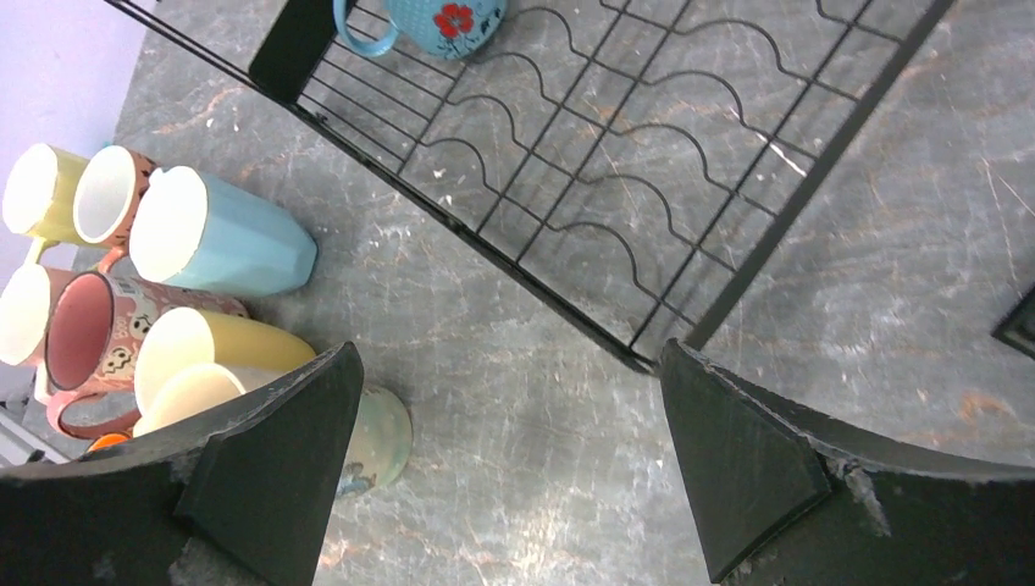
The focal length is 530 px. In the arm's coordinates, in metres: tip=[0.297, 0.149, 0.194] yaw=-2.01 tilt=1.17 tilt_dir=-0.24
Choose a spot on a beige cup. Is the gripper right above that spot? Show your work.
Beige cup: at (206, 385)
Spot straight below the gripper: (646, 388)
Gap right in the image ~ -0.210 m
Gap up in the image ~ 0.000 m
Image right, in the arm's axes = (cos(yaw), sin(yaw)) = (cos(-2.01), sin(-2.01)) = (-0.425, -0.905)
Image up, in the arm's axes = (-sin(yaw), cos(yaw)) = (0.905, -0.425)
Move = gap right * image right + gap up * image up = -0.210 * (-0.425, -0.905) + 0.000 * (0.905, -0.425) = (0.089, 0.190) m
New position = tip + move = (0.297, 0.149) + (0.089, 0.190) = (0.386, 0.339) m
Length of the move = sqrt(0.089**2 + 0.190**2) = 0.210 m
Lined up (within 0.02 m)? 0.210 >= 0.02, so no
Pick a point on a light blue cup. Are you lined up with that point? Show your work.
Light blue cup: at (217, 243)
Spot straight below the gripper: (646, 388)
Gap right in the image ~ -0.259 m
Gap up in the image ~ 0.097 m
Image right, in the arm's axes = (cos(yaw), sin(yaw)) = (cos(-2.01), sin(-2.01)) = (-0.425, -0.905)
Image up, in the arm's axes = (-sin(yaw), cos(yaw)) = (0.905, -0.425)
Move = gap right * image right + gap up * image up = -0.259 * (-0.425, -0.905) + 0.097 * (0.905, -0.425) = (0.198, 0.193) m
New position = tip + move = (0.297, 0.149) + (0.198, 0.193) = (0.495, 0.342) m
Length of the move = sqrt(0.198**2 + 0.193**2) = 0.277 m
Lined up (within 0.02 m)? 0.277 >= 0.02, so no
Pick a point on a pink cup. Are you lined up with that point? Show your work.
Pink cup: at (109, 308)
Spot straight below the gripper: (646, 388)
Gap right in the image ~ -0.343 m
Gap up in the image ~ 0.057 m
Image right, in the arm's axes = (cos(yaw), sin(yaw)) = (cos(-2.01), sin(-2.01)) = (-0.425, -0.905)
Image up, in the arm's axes = (-sin(yaw), cos(yaw)) = (0.905, -0.425)
Move = gap right * image right + gap up * image up = -0.343 * (-0.425, -0.905) + 0.057 * (0.905, -0.425) = (0.197, 0.286) m
New position = tip + move = (0.297, 0.149) + (0.197, 0.286) = (0.494, 0.435) m
Length of the move = sqrt(0.197**2 + 0.286**2) = 0.347 m
Lined up (within 0.02 m)? 0.347 >= 0.02, so no
